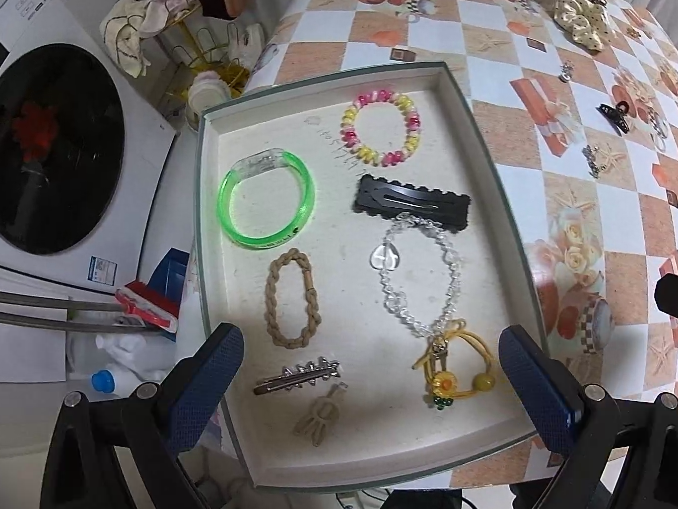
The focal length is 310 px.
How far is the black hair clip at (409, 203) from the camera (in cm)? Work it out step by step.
Physical span ≈ 8.0 cm
Endpoints: (356, 192), (467, 215)
Span in pixels = √((467 − 356)² + (215 − 192)²) = 113 px
Depth = focal length × physical span ÷ span in pixels = 310 × 8.0 ÷ 113 = 21.9 cm
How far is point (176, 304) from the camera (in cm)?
69.4
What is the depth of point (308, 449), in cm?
17.8
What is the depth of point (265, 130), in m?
0.242
